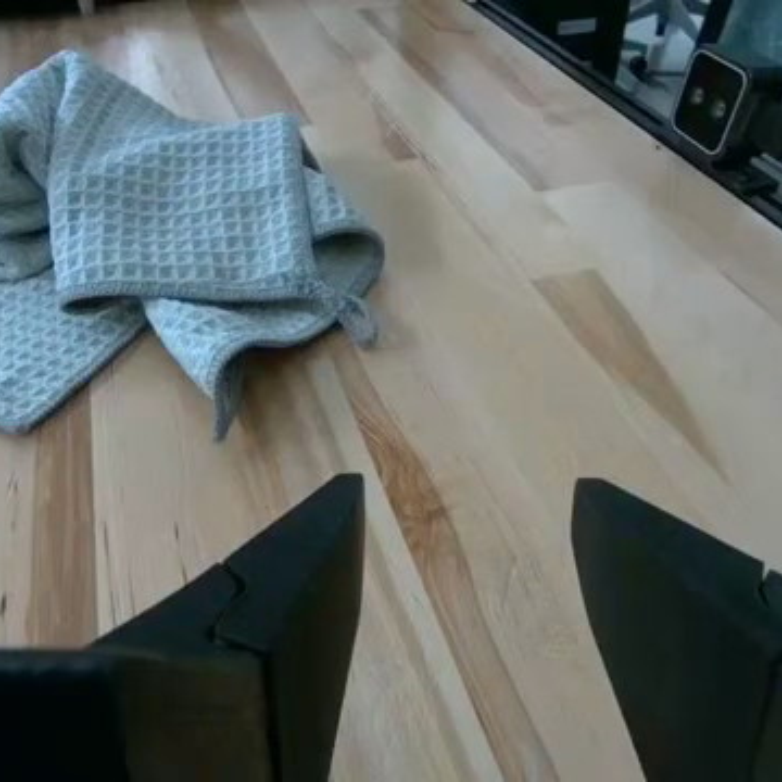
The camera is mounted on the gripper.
The side offset from the fingertips to the cloth located at (116,218) works out to 13.1 centimeters to the left.
To line up on the cloth located at (116,218), the camera view shows the gripper should go up.
The remaining forward travel before the fingers are even with the cloth located at (116,218) is 19.7 centimeters.
